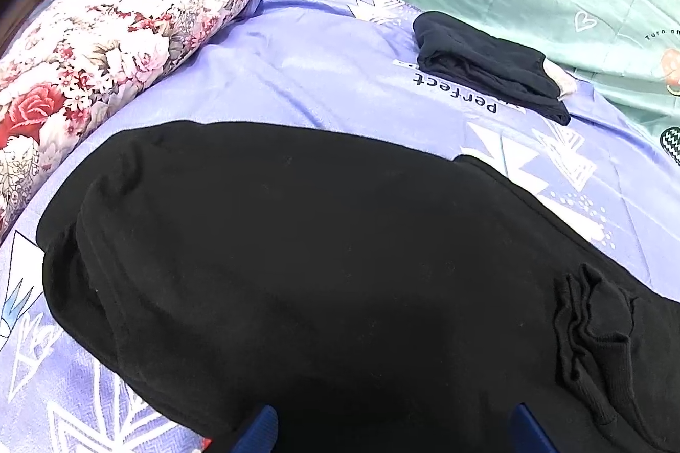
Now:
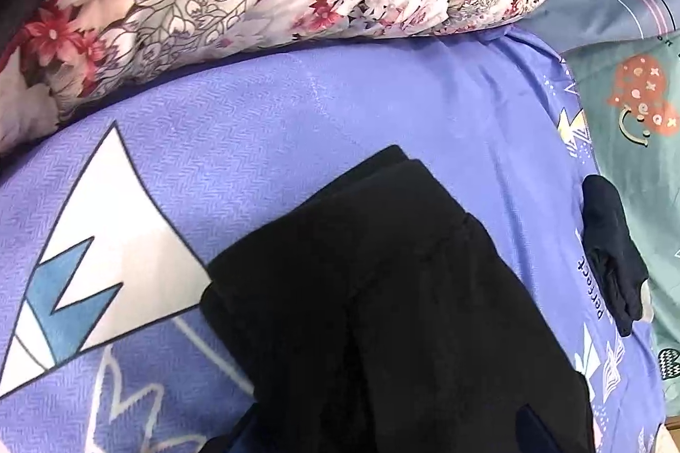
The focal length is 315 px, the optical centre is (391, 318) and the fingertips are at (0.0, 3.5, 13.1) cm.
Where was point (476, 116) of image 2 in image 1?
[232, 67]
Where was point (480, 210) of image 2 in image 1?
[249, 113]
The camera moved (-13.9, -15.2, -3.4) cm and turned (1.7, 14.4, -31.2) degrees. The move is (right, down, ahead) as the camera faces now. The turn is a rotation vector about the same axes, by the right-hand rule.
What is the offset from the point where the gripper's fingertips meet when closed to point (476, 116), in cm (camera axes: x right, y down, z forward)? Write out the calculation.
In image 1: (232, 67)
Lens distortion: too large to triangulate
Estimated depth ≈ 24.6 cm
Right of the camera ≈ 8.0 cm
Down from the camera ≈ -19.2 cm
Offset = (right, down, depth) - fingertips = (8.0, -19.2, 24.6) - (0.0, 3.5, 13.1) = (8.0, -22.7, 11.5) cm
Would the fingertips close on that exact spot? no
